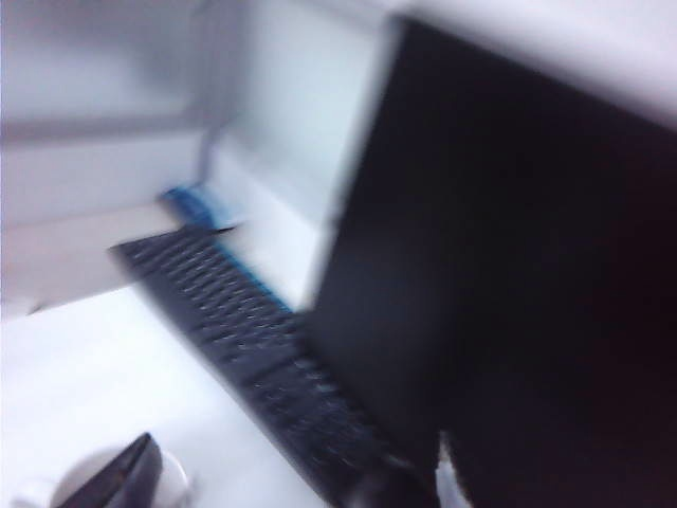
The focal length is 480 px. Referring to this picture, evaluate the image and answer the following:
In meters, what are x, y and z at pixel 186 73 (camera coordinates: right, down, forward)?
(-0.250, -0.283, 0.764)

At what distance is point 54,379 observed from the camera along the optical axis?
1.575 feet

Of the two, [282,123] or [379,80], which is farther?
[282,123]

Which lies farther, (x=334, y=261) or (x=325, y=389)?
(x=325, y=389)

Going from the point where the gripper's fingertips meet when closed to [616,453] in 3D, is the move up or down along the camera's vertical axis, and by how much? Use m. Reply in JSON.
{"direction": "down", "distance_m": 0.076}

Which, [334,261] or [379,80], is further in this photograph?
[334,261]

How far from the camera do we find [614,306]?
0.252 m

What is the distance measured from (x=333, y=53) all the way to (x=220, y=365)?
1.388 feet

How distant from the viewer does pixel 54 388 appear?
1.552 feet

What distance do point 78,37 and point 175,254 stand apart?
0.313 metres

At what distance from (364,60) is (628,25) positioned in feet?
1.050

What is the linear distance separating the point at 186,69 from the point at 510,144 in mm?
637

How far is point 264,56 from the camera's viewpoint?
75.1 centimetres

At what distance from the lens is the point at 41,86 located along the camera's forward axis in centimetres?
64.1

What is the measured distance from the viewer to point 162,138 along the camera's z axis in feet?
2.569

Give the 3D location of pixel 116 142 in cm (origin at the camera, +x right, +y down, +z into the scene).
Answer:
(-34.8, -16.8, 73.8)

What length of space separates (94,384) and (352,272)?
0.293 m

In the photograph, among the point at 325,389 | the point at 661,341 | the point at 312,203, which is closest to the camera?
the point at 661,341

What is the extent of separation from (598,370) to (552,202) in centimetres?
9.7

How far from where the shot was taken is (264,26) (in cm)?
73.5

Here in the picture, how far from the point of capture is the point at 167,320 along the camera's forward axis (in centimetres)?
57.4

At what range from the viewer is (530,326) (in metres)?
0.293

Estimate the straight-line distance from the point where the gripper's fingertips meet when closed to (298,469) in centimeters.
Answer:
41.5

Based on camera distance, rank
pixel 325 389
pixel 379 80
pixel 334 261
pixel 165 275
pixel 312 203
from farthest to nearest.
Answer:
1. pixel 312 203
2. pixel 165 275
3. pixel 325 389
4. pixel 334 261
5. pixel 379 80

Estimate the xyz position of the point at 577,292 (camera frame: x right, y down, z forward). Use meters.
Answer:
(0.128, 0.022, 0.266)

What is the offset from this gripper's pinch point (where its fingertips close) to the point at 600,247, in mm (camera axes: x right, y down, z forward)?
(141, -40, 154)

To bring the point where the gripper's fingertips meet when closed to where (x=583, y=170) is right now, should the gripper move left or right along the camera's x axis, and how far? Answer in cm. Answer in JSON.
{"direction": "right", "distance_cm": 13.1}
